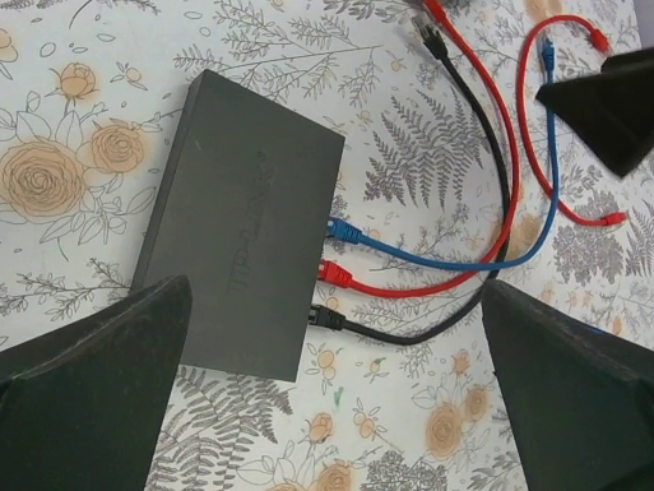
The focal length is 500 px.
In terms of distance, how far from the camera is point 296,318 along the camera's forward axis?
29.7 cm

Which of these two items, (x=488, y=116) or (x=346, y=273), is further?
(x=488, y=116)

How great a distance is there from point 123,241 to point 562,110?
27.4 centimetres

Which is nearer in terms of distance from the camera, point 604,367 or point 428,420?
point 604,367

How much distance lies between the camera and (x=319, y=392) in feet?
1.09

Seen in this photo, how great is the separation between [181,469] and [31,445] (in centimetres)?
22.6

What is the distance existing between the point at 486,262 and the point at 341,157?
0.587 feet

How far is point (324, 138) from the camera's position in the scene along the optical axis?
31.8 centimetres

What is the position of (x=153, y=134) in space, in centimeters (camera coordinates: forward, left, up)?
(28.3, 9.8, 6.3)

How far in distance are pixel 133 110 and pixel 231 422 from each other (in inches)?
7.38

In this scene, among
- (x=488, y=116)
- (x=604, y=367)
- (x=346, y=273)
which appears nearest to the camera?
(x=604, y=367)

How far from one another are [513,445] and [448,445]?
8.3cm

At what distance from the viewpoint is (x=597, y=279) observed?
0.54 meters

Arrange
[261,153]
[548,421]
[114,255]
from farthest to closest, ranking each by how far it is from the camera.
[261,153], [114,255], [548,421]

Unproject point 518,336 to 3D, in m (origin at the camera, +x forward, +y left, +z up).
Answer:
(0.120, -0.046, -0.022)

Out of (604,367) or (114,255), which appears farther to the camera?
(114,255)

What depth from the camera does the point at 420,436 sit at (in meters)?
0.38

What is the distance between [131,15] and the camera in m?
0.28

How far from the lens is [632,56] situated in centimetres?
34.5

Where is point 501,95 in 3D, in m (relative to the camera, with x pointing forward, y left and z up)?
(0.465, -0.166, 0.143)

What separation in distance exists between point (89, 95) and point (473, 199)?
0.31m

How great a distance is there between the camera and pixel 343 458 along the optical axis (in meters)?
0.34

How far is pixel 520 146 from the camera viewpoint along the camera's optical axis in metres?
0.48
